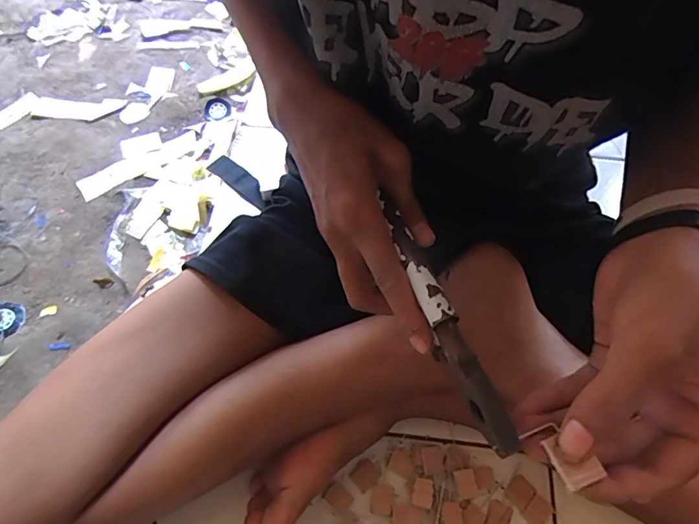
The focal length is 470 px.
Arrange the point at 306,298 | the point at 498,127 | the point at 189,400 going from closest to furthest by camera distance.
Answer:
the point at 498,127 < the point at 189,400 < the point at 306,298

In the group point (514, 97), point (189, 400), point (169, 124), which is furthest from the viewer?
point (169, 124)

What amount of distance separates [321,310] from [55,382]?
0.221m

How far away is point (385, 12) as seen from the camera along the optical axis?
252 mm

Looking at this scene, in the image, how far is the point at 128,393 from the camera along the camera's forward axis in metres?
0.361

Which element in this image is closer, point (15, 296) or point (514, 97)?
point (514, 97)

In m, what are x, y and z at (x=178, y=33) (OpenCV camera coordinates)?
(-0.320, -0.426, 0.883)

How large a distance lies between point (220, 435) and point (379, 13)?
1.048 feet

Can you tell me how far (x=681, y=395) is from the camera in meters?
0.226

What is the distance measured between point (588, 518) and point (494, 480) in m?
0.088

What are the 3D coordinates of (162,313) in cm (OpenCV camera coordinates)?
(-15.8, 4.3, 39.9)

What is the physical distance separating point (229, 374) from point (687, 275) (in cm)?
33.2

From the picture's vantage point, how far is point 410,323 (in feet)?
0.894

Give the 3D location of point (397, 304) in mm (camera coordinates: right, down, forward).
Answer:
(28, 25, 276)

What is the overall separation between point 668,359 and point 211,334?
0.321m

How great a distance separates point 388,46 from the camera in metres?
0.270

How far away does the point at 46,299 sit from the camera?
647 mm

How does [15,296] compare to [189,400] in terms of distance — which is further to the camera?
[15,296]

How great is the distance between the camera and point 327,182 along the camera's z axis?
0.299 metres

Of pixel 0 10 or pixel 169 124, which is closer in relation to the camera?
pixel 169 124

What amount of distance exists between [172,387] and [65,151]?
565mm

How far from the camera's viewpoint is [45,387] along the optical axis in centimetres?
36.5

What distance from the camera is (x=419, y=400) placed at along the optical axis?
42.3 cm
